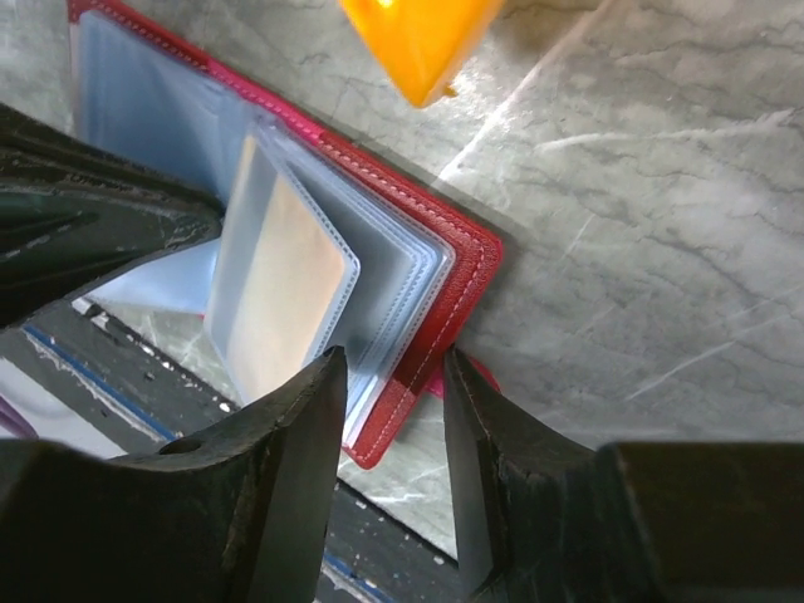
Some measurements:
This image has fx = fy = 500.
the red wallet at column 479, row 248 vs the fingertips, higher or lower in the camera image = higher
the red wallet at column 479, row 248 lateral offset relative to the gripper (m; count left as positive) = -0.02
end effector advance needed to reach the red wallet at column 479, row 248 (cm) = 1
